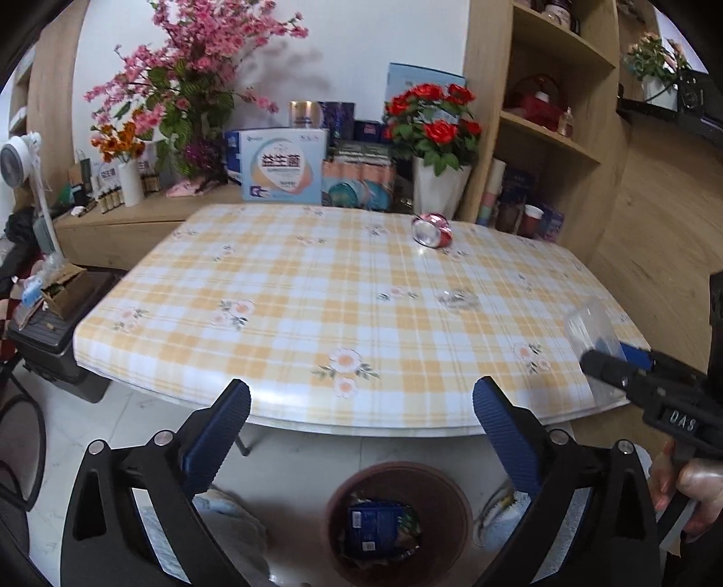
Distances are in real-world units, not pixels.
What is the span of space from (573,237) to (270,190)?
41.06 inches

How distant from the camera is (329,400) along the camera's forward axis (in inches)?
11.35

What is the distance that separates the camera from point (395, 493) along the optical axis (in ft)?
1.69

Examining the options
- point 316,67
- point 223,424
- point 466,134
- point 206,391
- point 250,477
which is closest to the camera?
point 223,424

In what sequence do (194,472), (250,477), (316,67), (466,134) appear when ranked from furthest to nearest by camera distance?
(316,67)
(466,134)
(250,477)
(194,472)

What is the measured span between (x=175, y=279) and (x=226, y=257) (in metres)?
0.11

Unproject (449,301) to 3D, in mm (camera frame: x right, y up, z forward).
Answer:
(148, -2, 442)

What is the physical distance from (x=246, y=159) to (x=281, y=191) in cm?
16.1

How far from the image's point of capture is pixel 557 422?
29.1 centimetres

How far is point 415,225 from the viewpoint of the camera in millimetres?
577

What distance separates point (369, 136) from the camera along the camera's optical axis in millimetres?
838

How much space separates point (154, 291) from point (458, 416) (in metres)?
0.50

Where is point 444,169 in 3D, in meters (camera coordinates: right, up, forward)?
(0.209, 0.321, 0.606)

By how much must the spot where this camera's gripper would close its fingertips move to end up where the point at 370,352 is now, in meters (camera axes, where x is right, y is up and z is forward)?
(0.014, -0.031, 0.214)

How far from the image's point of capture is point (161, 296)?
1.242 feet

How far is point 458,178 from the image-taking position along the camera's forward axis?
69.1cm

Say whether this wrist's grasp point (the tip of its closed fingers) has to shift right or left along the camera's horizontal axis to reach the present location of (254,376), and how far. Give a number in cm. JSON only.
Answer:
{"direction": "left", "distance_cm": 12.0}

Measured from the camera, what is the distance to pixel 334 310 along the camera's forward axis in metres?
0.40

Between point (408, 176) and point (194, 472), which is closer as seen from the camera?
point (194, 472)

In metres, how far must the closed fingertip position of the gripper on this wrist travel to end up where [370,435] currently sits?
0.19

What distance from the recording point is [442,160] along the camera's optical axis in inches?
23.53

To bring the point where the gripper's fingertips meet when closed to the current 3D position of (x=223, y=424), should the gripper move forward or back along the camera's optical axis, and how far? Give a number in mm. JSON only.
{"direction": "back", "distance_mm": 49}

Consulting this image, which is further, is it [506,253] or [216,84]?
[216,84]

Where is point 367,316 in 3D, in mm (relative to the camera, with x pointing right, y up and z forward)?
(11, -23, 397)

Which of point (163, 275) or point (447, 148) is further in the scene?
point (447, 148)

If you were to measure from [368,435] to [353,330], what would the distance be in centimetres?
14.1

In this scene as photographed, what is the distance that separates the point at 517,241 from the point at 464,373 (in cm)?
58.0
